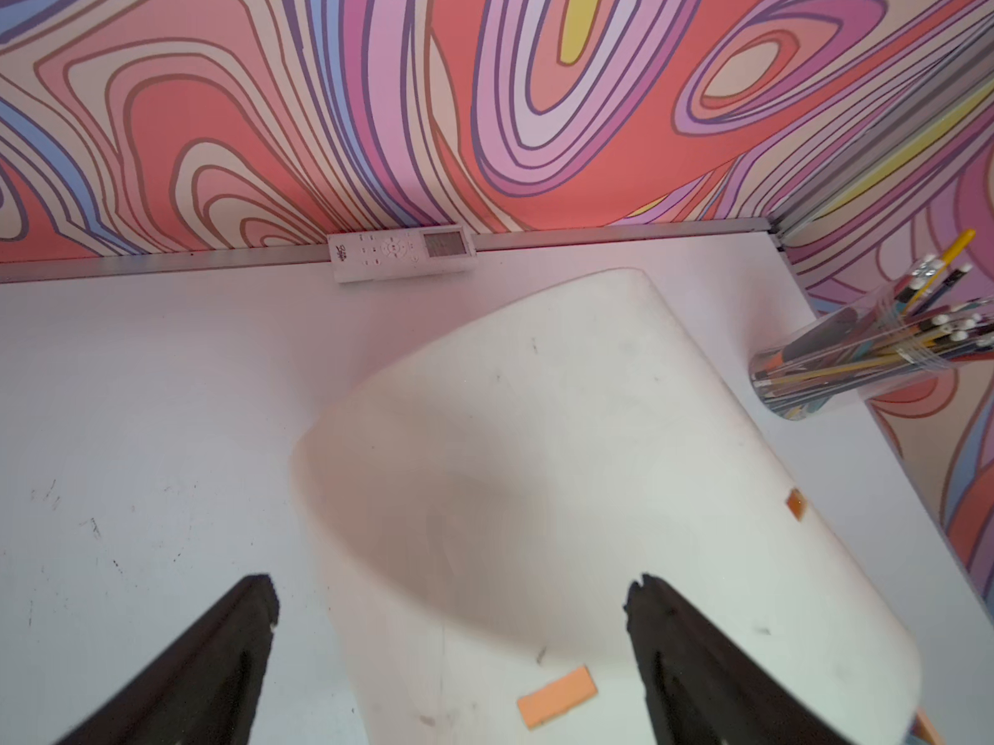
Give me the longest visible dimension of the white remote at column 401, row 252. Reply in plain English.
Roughly 154 mm.

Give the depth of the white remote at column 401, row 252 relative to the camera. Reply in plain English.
The white remote at column 401, row 252 sits about 436 mm away.

